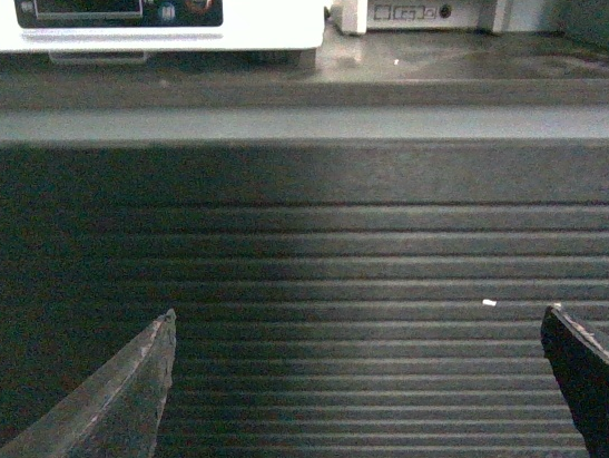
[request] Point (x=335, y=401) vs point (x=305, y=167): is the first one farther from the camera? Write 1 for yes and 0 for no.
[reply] 1
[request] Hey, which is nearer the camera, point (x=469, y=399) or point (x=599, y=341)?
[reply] Point (x=599, y=341)
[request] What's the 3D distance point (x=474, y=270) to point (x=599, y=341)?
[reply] 27 cm
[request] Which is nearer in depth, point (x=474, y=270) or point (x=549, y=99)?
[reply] Point (x=549, y=99)
